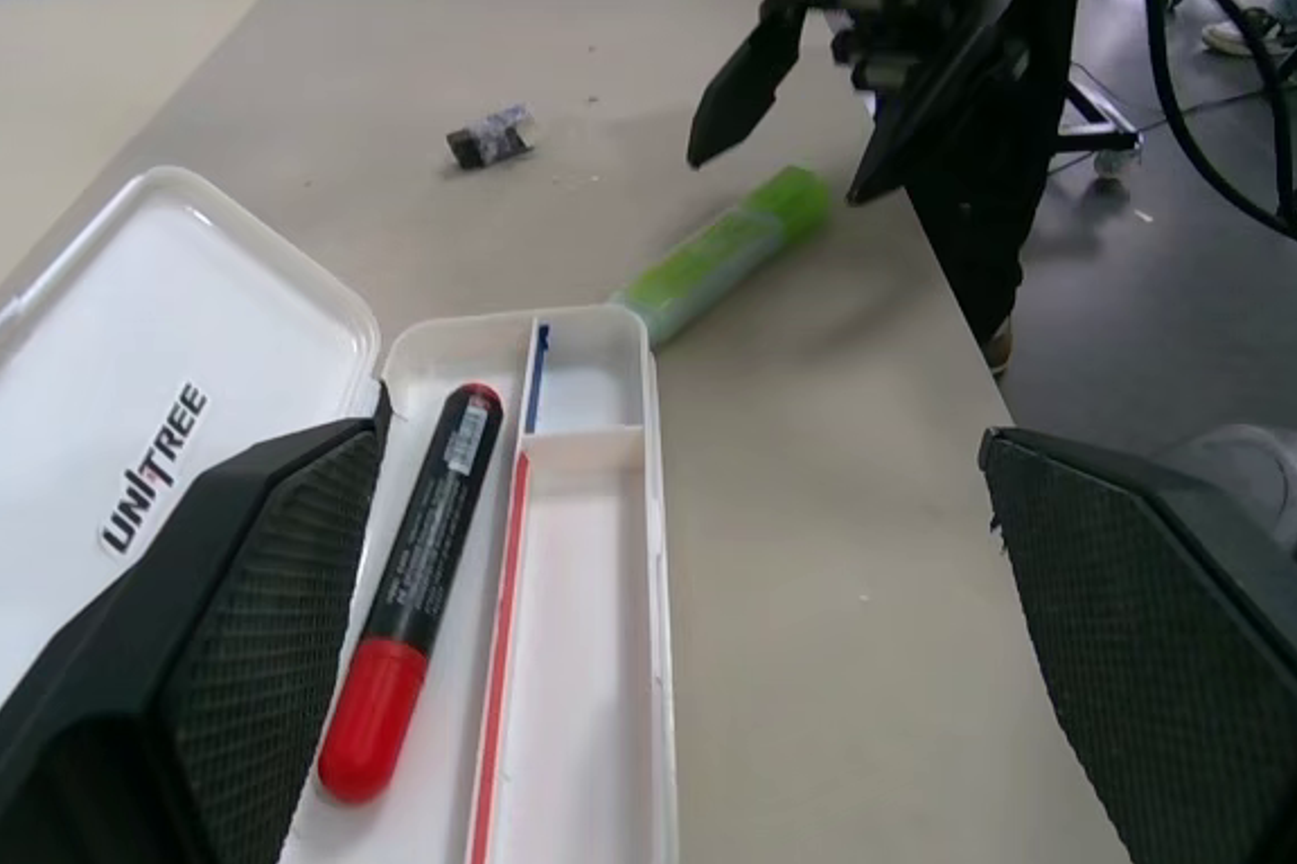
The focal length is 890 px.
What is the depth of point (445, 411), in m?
0.252
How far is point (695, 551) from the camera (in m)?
0.224
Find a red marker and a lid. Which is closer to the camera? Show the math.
Red marker: at (395, 641), depth ≈ 19.4 cm
Lid: at (177, 337), depth ≈ 21.8 cm
Depths: 19.4 < 21.8
Closer to the camera: red marker
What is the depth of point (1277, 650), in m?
0.060
